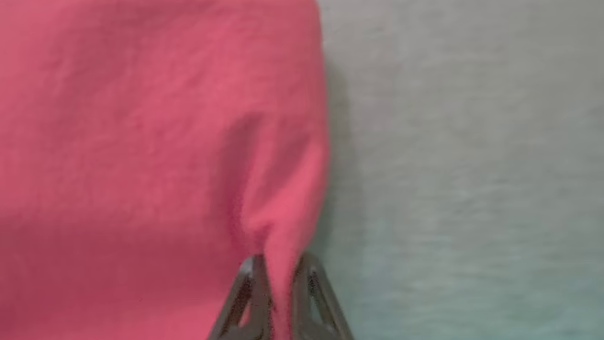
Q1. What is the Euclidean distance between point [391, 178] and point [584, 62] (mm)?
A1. 61 mm

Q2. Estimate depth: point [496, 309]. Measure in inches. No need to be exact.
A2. 3 in

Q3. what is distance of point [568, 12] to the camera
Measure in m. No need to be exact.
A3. 0.14 m

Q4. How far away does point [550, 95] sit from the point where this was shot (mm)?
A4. 120 mm

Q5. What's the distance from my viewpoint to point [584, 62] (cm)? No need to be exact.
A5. 13 cm

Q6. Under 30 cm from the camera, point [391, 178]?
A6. yes

